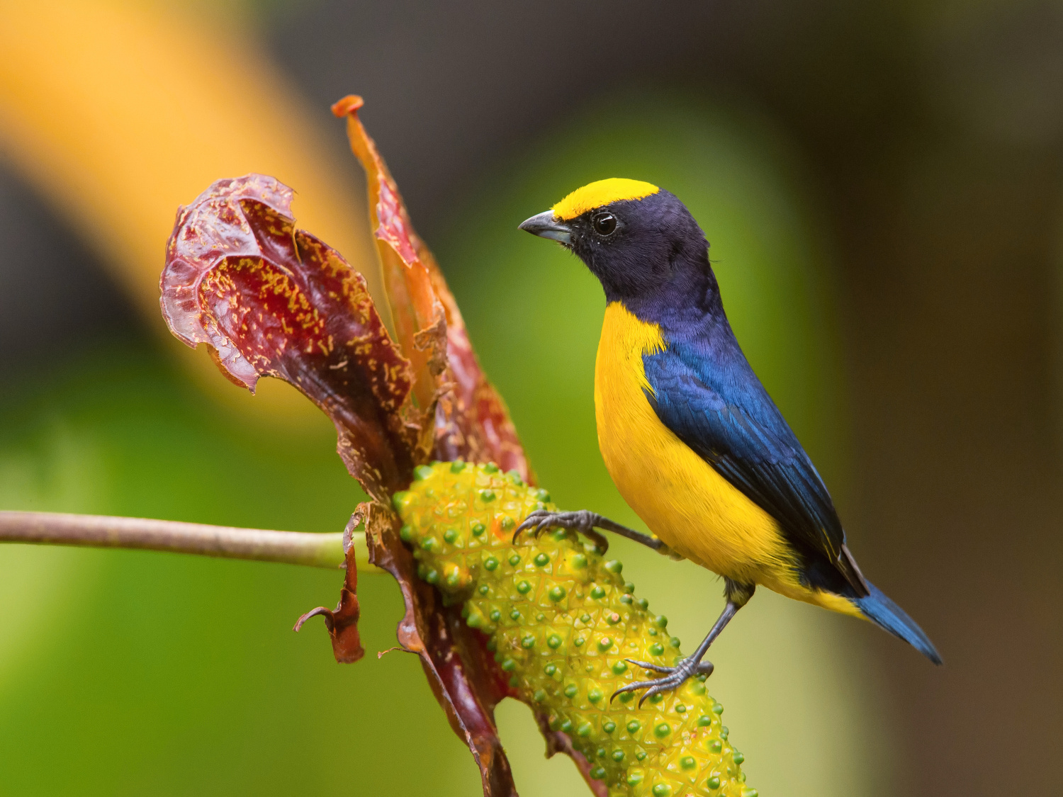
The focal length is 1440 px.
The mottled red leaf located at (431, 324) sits 22.0 centimeters from the camera.
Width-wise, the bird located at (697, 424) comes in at 4.9 centimeters.
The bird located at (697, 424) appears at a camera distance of 24.0 centimeters.
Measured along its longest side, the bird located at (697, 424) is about 10.0 centimeters.
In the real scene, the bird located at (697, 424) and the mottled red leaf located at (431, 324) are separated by 5.0 centimeters, point to point.
